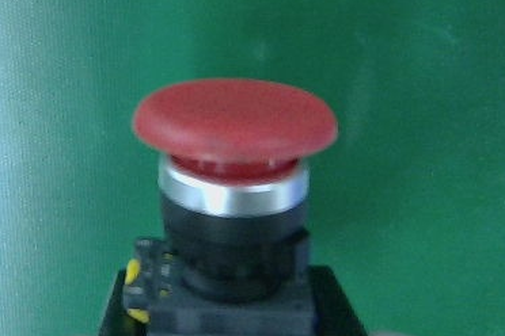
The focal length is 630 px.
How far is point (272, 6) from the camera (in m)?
0.168
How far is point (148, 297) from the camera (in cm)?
12.7
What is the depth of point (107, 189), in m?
0.183
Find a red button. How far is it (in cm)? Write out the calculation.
Pixel: (234, 129)
Edges: (135, 129), (337, 129)
Span in the image = 337 − 135 = 202 px
Actual span ≈ 4.2 cm
Distance from the camera = focal length × actual span / span in the image = 630 × 4.2 / 202 = 13.1 cm
